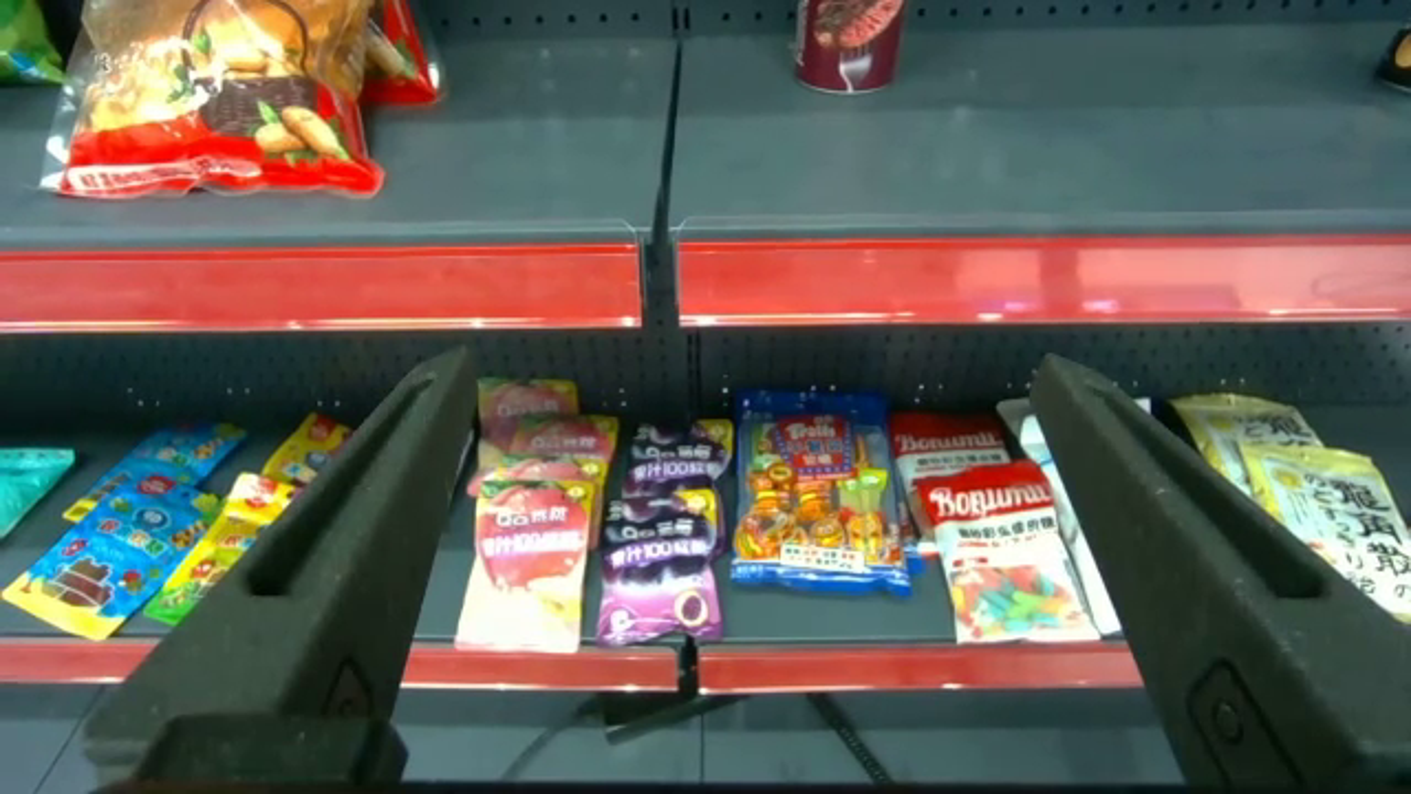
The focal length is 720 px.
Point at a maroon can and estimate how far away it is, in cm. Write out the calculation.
Pixel: (869, 43)
Edge pixels: (796, 46), (898, 46)
Apparent span = 898 − 796 = 102 px
Real span ≈ 6.4 cm
Depth = focal length × real span / apparent span = 720 × 6.4 / 102 = 45.2 cm
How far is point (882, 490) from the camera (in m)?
0.706
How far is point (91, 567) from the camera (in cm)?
70.8
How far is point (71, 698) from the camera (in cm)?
105.0
